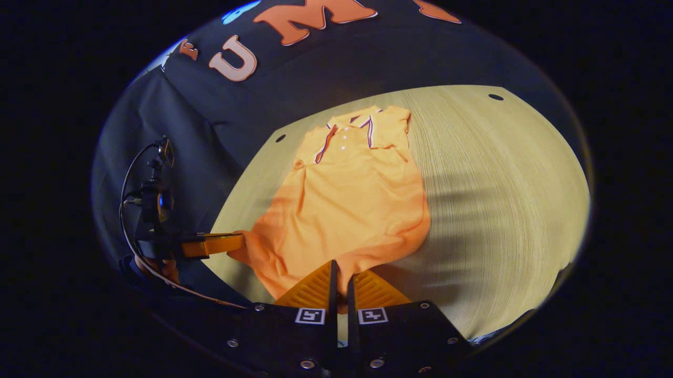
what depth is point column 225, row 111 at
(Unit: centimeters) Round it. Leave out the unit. 61
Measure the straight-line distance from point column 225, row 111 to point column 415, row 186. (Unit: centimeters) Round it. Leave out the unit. 90
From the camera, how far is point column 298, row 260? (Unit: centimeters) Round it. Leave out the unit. 22
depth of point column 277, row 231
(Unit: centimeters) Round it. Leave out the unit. 27
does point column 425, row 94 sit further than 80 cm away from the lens No.
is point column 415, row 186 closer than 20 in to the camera Yes.
